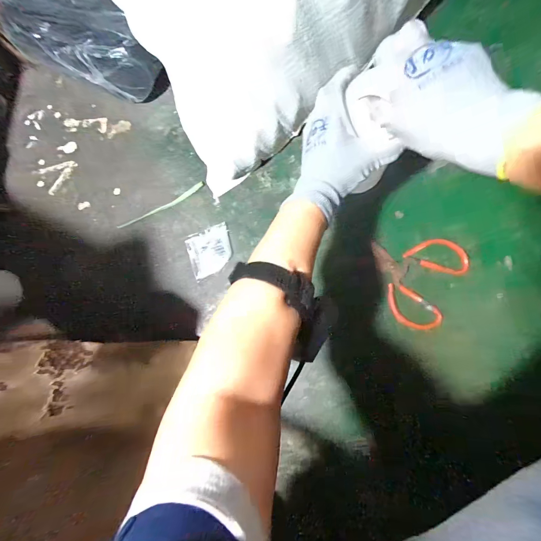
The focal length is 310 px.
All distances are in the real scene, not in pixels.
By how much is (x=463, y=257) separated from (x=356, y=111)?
304mm

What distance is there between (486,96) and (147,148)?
1.719 feet

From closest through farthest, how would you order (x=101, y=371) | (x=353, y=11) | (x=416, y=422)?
(x=101, y=371) < (x=353, y=11) < (x=416, y=422)

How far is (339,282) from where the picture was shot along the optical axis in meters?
0.533

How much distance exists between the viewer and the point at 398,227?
1.703 feet

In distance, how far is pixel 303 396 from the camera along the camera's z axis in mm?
518

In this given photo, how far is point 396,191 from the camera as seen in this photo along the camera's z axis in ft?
1.660

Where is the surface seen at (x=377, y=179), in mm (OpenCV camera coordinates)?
(174, -148, 504)

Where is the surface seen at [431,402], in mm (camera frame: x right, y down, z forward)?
(252, 207, 486)

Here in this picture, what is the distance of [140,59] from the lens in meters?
0.509

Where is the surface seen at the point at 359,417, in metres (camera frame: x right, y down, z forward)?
(0.145, 0.240, 0.506)

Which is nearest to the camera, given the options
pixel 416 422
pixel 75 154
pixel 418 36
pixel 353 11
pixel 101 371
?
pixel 418 36

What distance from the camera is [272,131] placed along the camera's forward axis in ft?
1.573

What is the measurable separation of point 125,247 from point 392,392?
20.62 inches

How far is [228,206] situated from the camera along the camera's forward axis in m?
0.555

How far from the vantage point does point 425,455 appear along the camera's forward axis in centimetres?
46.9

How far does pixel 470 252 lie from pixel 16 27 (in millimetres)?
831

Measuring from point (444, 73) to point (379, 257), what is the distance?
0.297m

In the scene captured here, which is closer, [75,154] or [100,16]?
[100,16]

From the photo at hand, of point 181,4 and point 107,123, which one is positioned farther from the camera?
point 107,123

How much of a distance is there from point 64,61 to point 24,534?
660 millimetres

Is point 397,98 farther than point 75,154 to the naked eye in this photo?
No

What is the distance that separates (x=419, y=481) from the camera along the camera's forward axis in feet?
1.509
